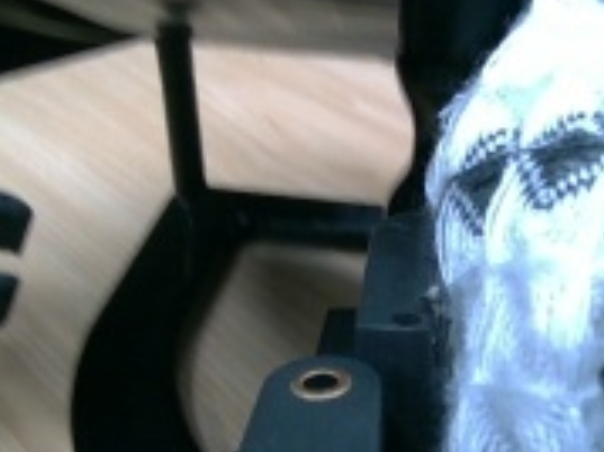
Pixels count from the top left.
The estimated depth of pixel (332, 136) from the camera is 471 millimetres.
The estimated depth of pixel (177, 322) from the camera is 333 millimetres.
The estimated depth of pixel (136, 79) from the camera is 534 millimetres.
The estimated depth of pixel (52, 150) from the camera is 457 millimetres.
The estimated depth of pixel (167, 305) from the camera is 342 millimetres.
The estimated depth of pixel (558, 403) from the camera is 67 millimetres.
